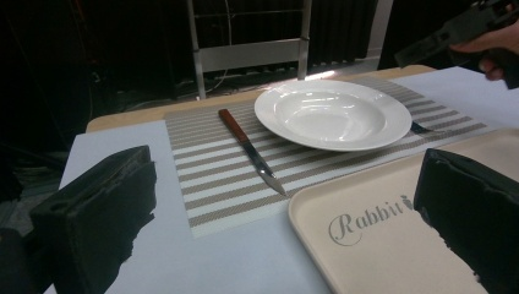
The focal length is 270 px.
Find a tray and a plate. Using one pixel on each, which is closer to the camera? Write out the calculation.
Tray: at (378, 254), depth ≈ 22.3 cm
Plate: at (336, 115), depth ≈ 41.7 cm
Depths: 22.3 < 41.7
Closer: tray
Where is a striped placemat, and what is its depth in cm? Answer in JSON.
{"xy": [229, 199], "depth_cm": 28.0}
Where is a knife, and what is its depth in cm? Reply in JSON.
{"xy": [266, 173], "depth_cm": 31.2}
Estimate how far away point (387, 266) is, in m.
0.214
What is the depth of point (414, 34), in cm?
123.2
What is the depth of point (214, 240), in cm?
23.8
